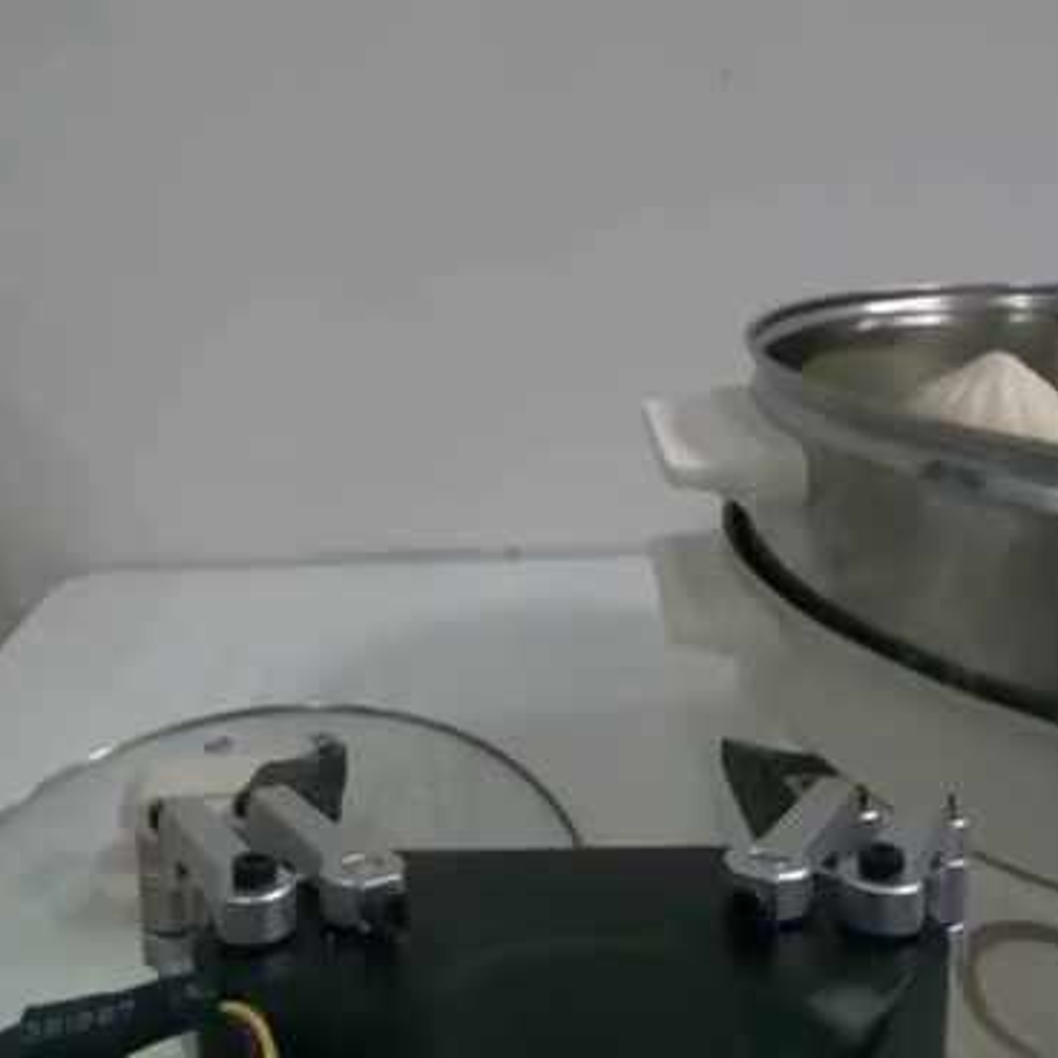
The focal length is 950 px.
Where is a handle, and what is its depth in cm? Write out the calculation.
Position in the image: (725, 452)
Endpoints: (655, 457), (795, 440)
Size in pixels = sqrt((795 - 655)**2 + (457 - 440)**2) = 141 px
True size ~ 4.5 cm
Depth = focal length * true size / size in pixels = 950 * 4.5 / 141 = 30.3 cm
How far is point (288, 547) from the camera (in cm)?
70.5
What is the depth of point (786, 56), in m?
0.57
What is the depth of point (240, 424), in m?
0.67
